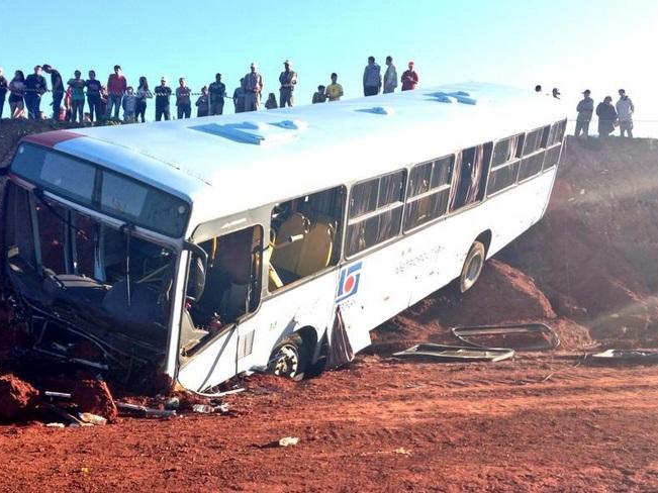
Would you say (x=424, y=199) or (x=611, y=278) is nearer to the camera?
(x=424, y=199)

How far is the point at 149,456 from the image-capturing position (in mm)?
6861

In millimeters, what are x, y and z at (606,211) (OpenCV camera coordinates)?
(6346, -796, 18198)

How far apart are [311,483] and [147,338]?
228 centimetres

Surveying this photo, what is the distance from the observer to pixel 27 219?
8.94 metres

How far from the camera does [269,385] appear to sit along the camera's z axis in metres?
9.28

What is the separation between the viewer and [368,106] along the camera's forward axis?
41.5 ft

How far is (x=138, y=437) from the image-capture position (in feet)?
24.0

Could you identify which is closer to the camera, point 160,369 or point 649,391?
point 160,369

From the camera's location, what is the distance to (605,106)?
22181mm

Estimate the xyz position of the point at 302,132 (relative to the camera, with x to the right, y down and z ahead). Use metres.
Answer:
(-0.33, -1.41, 9.97)

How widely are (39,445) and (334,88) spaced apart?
622 inches

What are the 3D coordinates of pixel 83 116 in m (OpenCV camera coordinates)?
(-6.17, -3.26, 20.19)

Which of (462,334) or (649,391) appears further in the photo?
(462,334)

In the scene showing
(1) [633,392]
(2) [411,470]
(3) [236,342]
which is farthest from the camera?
(1) [633,392]

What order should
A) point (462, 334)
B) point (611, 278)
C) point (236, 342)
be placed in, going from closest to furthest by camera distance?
1. point (236, 342)
2. point (462, 334)
3. point (611, 278)

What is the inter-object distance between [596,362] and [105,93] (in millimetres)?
13748

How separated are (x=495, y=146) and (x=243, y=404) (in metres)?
6.84

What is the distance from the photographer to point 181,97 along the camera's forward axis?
20599mm

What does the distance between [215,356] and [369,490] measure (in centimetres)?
245

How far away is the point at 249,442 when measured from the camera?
24.5 feet

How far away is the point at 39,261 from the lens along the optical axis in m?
9.05

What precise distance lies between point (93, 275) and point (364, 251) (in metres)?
3.30
